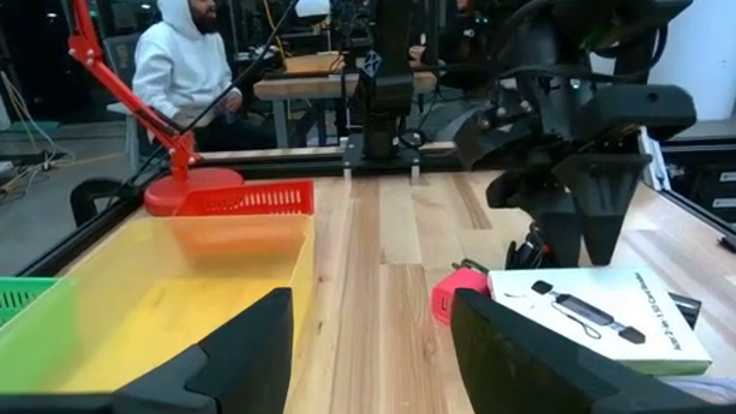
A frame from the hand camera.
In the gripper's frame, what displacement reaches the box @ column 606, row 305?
right by 178 mm, down by 102 mm, forward by 183 mm
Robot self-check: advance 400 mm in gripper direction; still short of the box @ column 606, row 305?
no
